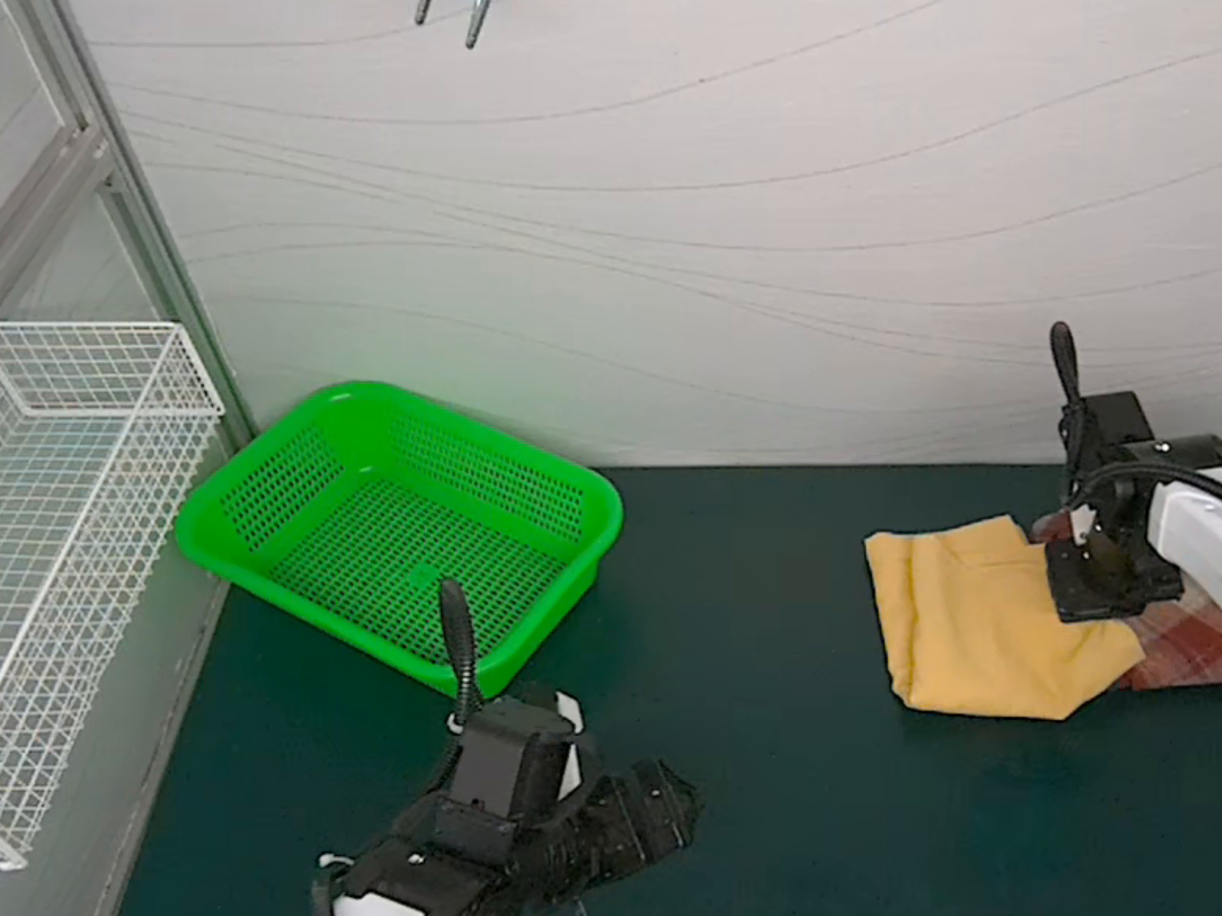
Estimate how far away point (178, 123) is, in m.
0.968
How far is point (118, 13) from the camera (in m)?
0.884
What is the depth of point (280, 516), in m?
1.160
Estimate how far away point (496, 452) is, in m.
1.143
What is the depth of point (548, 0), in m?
0.885
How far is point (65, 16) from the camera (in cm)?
88.5
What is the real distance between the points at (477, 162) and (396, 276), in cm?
14.9
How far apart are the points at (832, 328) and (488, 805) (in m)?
0.663
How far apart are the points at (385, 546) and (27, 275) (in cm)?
41.1
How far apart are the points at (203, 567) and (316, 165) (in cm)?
37.2
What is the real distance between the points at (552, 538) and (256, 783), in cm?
35.5
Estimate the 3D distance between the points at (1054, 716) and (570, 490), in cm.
50.5
